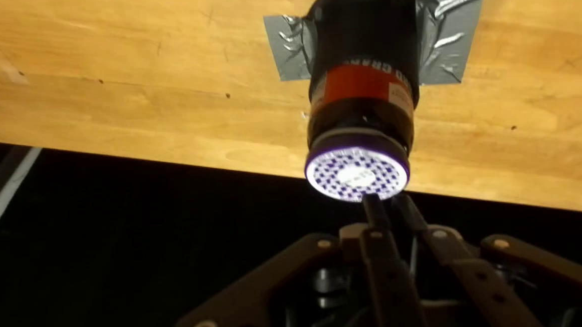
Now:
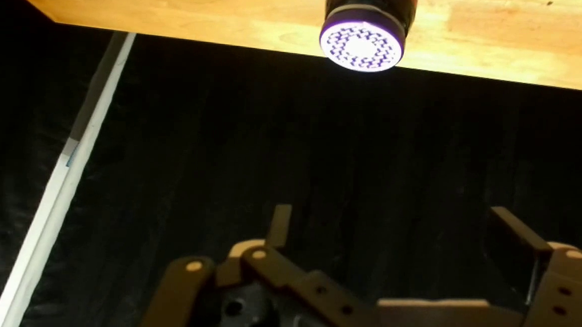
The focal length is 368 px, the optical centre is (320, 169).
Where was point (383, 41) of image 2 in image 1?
[387, 169]
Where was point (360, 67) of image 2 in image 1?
[349, 197]
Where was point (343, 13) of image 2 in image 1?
[339, 137]
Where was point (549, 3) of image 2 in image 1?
[513, 127]
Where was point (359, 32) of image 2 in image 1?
[359, 159]
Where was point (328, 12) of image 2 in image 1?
[316, 135]
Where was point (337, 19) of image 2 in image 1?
[333, 145]
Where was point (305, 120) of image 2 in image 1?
[246, 241]
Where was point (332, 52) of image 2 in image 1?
[318, 180]
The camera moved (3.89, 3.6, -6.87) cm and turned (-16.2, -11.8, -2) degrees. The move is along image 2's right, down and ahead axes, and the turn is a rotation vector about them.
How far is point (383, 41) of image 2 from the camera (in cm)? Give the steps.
Same point in image 1: (387, 169)
Lens distortion: small
Without the rotation = (387, 169) rotated by (16.2, 11.8, 2) degrees = (477, 62)
Parallax in x = 477 − 383 = 94 px
Pixels from centre = 477 − 320 = 157 px
Depth = (focal length × move right − pixels from centre × move ahead) ÷ parallax = (368 × 3.89 − 157 × (-6.87)) ÷ 94 = (1431.52 − (-1078.59)) ÷ 94 = 2510.11 ÷ 94 = 26.7 cm
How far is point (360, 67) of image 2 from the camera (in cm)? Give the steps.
Same point in image 1: (349, 197)
Lens distortion: small
Without the rotation = (349, 197) rotated by (16.2, 11.8, 2) degrees = (430, 93)
Parallax in x = 430 − 360 = 70 px
Pixels from centre = 430 − 320 = 110 px
Depth = (focal length × move right − pixels from centre × move ahead) ÷ parallax = (368 × 3.89 − 110 × (-6.87)) ÷ 70 = (1431.52 − (-755.7)) ÷ 70 = 2187.22 ÷ 70 = 31.2 cm
